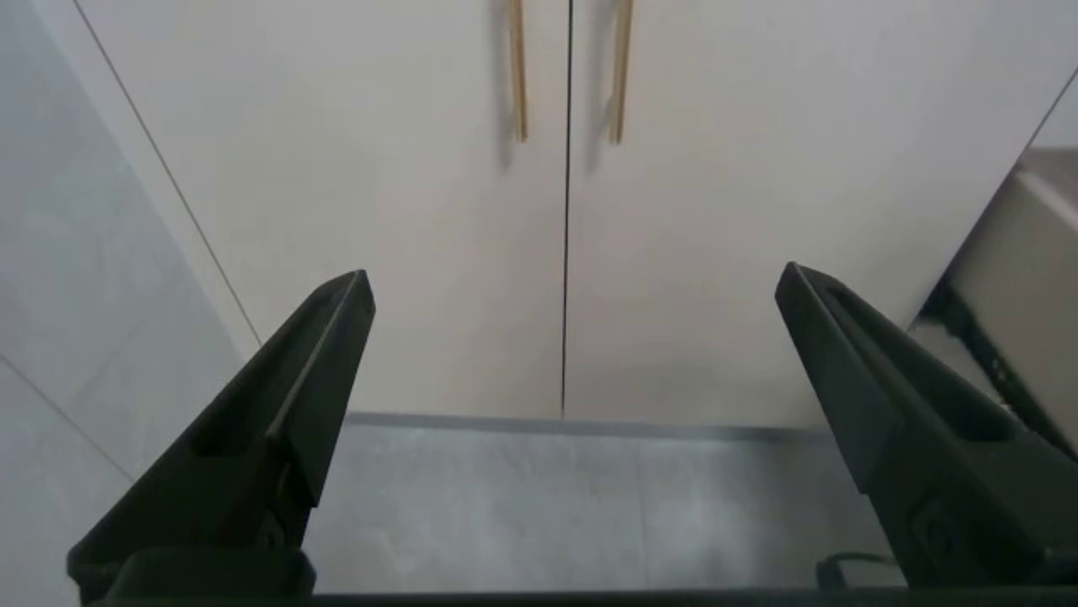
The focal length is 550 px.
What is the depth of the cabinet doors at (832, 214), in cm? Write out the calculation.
Physical span ~ 38.6 cm
Endpoints: (571, 214), (981, 214)
Span in the image = 981 - 571 = 410 px
Depth = focal length * physical span / span in the image = 550 * 38.6 / 410 = 51.8 cm
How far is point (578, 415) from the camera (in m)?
0.75
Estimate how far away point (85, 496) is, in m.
0.49
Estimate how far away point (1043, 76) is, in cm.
42.0
